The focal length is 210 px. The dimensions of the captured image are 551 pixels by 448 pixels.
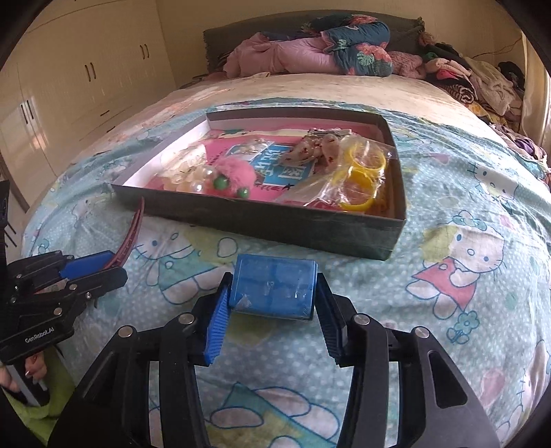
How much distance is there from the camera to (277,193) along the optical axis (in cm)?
19.5

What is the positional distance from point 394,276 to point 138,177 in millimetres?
303

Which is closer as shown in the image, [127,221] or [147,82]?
[127,221]

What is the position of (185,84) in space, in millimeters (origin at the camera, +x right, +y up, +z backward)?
(-1165, 1869, -2153)

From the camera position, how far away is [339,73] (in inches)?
34.76

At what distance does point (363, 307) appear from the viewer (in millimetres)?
111

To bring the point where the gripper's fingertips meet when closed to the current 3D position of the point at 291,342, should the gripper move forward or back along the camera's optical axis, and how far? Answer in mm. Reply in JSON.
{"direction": "back", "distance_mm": 21}

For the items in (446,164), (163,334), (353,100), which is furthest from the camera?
(353,100)

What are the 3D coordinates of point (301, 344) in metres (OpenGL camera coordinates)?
(0.016, -0.068, -0.107)

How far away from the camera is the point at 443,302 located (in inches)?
3.79

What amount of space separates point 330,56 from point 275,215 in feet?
3.953

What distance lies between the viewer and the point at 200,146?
24.3 centimetres

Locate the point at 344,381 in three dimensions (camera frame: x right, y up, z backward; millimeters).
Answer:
(39, -85, -87)

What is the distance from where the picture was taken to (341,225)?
4.73 inches

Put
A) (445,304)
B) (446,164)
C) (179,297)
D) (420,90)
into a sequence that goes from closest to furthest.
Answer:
(445,304) < (179,297) < (446,164) < (420,90)

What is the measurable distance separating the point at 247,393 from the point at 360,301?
8.6 centimetres

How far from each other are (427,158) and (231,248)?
255 mm

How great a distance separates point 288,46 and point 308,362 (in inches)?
52.26

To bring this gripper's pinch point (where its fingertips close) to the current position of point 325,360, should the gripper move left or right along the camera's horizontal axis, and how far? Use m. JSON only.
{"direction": "right", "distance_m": 0.028}

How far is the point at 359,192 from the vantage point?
0.144 m

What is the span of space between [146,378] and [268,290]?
69mm

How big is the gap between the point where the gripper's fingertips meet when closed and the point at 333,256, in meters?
0.044

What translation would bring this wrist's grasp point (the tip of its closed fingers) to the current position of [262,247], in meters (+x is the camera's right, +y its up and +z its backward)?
(-0.009, 0.021, -0.022)

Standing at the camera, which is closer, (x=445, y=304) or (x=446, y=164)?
(x=445, y=304)

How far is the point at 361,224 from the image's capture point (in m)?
0.115

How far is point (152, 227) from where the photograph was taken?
18.1 cm

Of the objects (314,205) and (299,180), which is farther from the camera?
(299,180)
